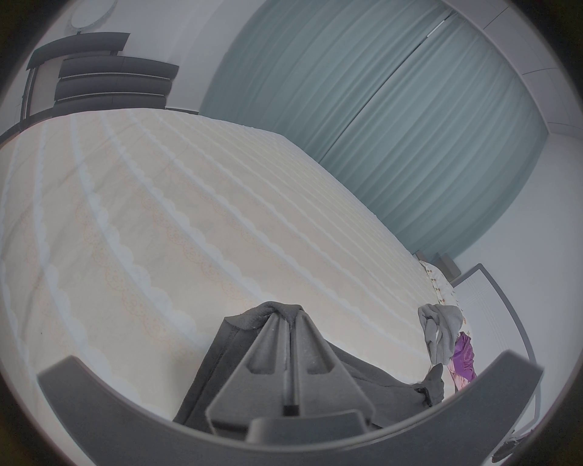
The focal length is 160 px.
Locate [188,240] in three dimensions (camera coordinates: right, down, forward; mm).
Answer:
(-116, 8, 161)

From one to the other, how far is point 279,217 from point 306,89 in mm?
1462

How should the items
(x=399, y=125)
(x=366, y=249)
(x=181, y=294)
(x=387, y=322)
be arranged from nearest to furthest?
(x=181, y=294) → (x=387, y=322) → (x=366, y=249) → (x=399, y=125)

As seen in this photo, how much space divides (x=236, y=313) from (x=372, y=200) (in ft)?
4.731

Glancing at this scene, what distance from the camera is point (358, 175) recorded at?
1253 mm

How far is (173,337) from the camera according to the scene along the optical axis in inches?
3.76

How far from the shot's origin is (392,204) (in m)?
1.247

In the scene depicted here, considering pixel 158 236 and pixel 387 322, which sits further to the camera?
pixel 387 322

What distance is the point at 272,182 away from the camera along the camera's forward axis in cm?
38.2

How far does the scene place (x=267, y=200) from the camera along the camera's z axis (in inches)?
12.27

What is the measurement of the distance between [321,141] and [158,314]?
4.845 ft

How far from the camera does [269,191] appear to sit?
0.341 m

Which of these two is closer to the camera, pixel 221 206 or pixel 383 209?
pixel 221 206

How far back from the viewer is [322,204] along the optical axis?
0.483m

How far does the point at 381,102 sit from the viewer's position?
92.7 centimetres

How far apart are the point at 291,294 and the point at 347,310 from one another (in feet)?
0.360

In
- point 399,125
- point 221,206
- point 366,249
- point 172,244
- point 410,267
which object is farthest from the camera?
point 399,125

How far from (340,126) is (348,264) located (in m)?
1.282

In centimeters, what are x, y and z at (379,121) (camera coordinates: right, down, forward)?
(71.4, -90.1, 100.3)

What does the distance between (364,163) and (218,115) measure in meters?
1.676

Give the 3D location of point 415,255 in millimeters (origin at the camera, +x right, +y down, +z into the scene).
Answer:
(1272, 234, 1349)

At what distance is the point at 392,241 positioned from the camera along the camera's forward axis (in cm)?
84.3

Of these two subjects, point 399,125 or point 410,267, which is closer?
point 410,267
